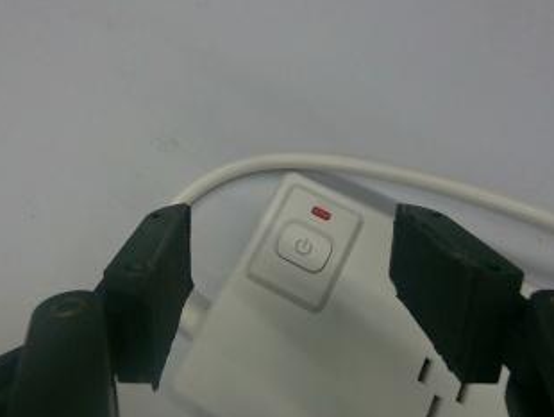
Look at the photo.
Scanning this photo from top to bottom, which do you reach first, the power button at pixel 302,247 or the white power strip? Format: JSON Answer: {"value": "the power button"}
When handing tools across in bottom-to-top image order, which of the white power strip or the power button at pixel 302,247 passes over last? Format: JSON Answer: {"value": "the power button"}
